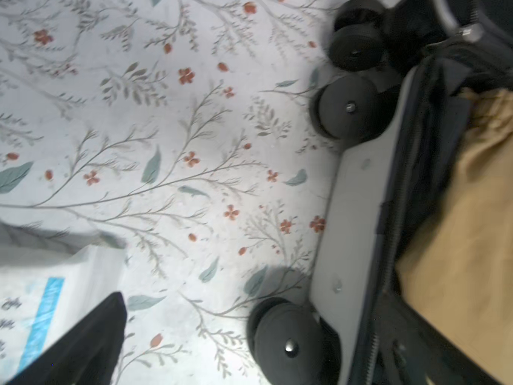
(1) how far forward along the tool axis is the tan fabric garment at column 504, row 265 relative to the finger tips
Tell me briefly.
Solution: 0.062m or so.
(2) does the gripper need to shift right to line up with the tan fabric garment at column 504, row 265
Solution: Yep
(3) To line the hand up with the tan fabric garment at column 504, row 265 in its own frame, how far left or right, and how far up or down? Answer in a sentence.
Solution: The gripper should go 0.176m to the right and 0.049m down.
